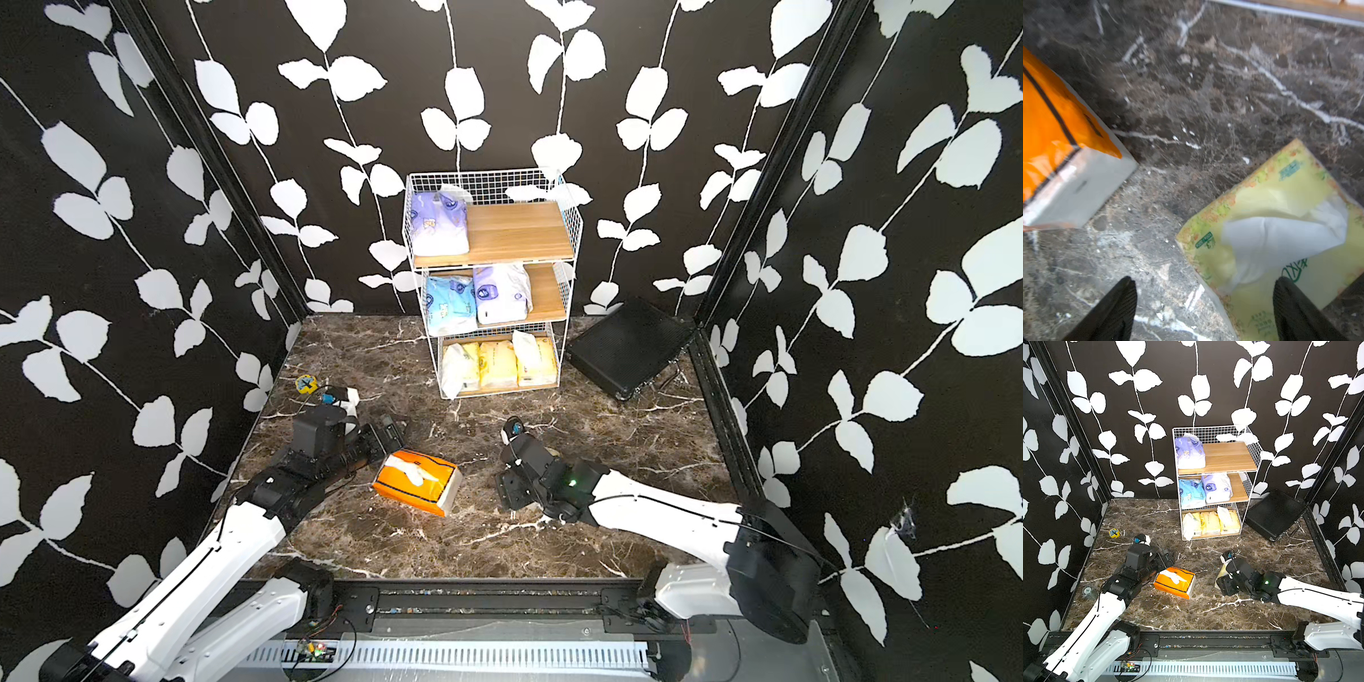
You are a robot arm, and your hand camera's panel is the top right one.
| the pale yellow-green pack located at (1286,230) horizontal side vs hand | right |
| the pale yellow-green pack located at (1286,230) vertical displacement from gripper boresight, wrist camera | up 3 millimeters |
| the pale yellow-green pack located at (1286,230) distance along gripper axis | 33 millimeters |
